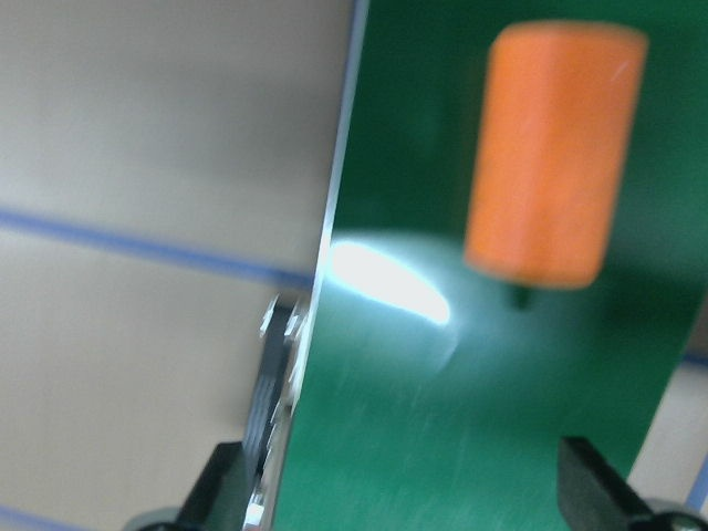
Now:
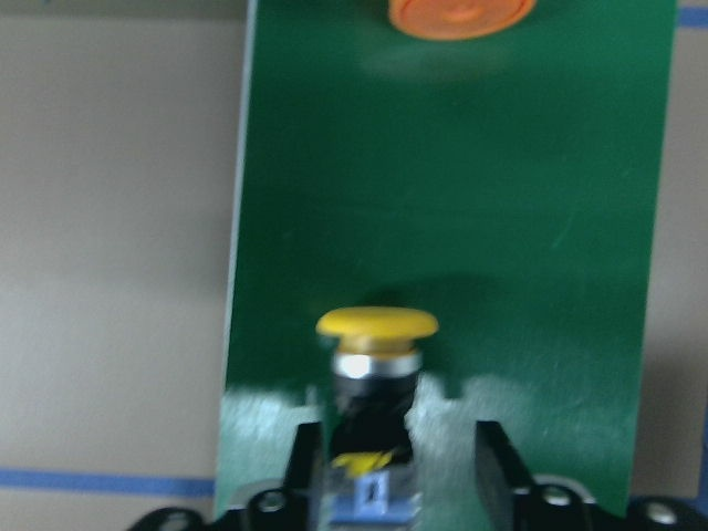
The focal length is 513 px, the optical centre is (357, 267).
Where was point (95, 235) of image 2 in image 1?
[186, 77]
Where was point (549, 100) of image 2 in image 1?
out of view
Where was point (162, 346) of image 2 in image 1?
[241, 190]
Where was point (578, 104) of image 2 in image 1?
out of view
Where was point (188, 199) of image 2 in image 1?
[274, 49]
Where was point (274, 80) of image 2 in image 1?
out of view
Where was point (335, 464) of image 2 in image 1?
moved
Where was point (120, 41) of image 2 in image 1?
out of view
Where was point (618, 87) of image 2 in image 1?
out of view
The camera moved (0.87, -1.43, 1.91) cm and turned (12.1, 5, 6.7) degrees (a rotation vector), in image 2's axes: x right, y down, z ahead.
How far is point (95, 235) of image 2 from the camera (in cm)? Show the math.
Same point in image 1: (186, 77)
Lens distortion: small
With the camera's turn undone = (186, 77) rotated by (-12.1, -5, -6.7) degrees = (130, 211)
Parallax in x = 130 - 95 = 35 px
Pixels from centre = 130 - 357 = -227 px
Depth = (focal length * move right - pixels from centre * move ahead) / parallax = (513 * 0.87 - (-227) * 1.91) / 35 = (446.31 - (-433.57)) / 35 = 879.88 / 35 = 25.1 cm
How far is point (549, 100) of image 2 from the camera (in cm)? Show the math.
Same point in image 1: out of view, so can't triangulate
Depth by eye ~ 18.0 cm
